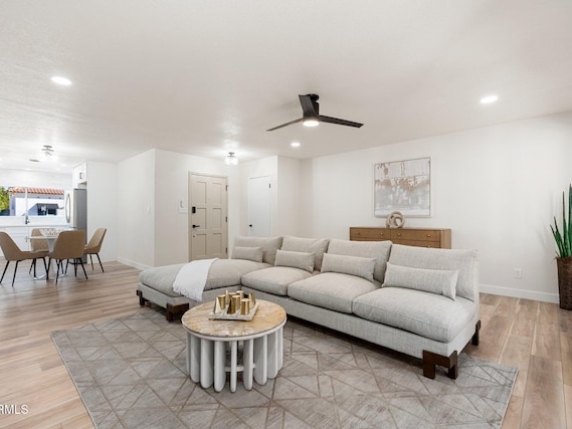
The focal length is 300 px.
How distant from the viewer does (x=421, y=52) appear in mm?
2372

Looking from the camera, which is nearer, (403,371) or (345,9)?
(345,9)

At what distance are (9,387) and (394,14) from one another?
3477 millimetres

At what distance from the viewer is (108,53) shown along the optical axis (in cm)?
231

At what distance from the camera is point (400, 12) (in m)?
1.90

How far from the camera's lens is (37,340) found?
8.77 feet

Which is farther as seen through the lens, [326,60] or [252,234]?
[252,234]

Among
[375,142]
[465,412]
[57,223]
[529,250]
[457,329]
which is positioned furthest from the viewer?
[57,223]

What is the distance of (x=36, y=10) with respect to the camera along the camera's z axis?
1.80 metres

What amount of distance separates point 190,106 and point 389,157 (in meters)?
3.56

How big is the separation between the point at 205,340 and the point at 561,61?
353 centimetres

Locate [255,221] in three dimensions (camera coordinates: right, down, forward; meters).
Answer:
(-0.69, 0.16, 6.87)

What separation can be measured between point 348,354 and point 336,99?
2535 millimetres

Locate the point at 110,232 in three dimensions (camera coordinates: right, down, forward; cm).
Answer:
(-417, 43, 703)

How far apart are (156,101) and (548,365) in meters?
4.29

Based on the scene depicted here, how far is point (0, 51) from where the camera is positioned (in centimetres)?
224

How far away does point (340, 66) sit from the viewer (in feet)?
8.44

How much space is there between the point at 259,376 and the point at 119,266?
5563 mm

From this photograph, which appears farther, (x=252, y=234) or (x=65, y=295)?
(x=252, y=234)

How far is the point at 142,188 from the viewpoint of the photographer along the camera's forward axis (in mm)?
6054

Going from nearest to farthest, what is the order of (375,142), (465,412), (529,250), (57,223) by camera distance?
(465,412) → (529,250) → (375,142) → (57,223)

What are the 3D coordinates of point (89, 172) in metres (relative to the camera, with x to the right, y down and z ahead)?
(-4.45, -0.96, 6.71)

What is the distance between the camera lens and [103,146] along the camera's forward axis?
5.36m
